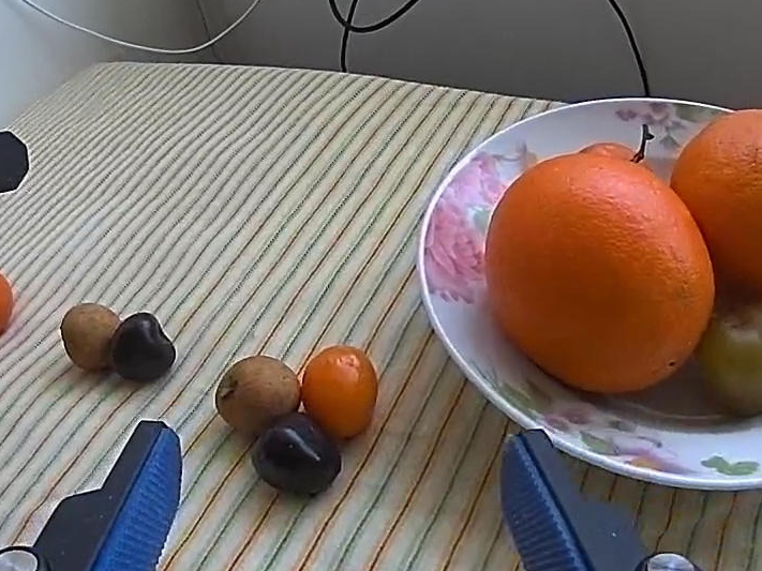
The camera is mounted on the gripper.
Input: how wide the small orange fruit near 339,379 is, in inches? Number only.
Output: 0.9
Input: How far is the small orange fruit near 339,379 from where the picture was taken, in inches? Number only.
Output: 7.9
